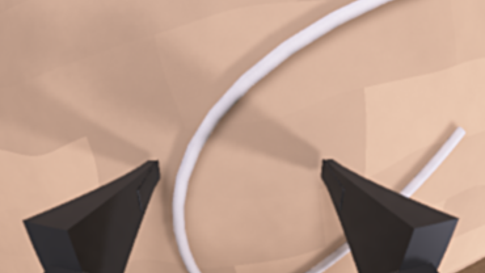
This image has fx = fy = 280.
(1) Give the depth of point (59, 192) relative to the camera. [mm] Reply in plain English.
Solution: Looks like 158 millimeters.
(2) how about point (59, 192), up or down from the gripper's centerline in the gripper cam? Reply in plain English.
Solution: Down, in the image.
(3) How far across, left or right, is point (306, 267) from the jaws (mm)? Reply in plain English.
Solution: Looks like 45 millimeters right.
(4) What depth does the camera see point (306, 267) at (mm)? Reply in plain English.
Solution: Around 170 millimeters.
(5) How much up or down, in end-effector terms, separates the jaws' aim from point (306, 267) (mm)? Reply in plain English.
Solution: Estimate: 79 millimeters down.
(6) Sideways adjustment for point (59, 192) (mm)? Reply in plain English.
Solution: 120 millimeters left or so.
